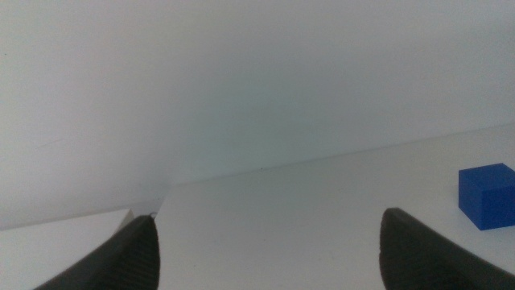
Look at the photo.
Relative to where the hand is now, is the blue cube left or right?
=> Right
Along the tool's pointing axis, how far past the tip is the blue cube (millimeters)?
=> 246 mm
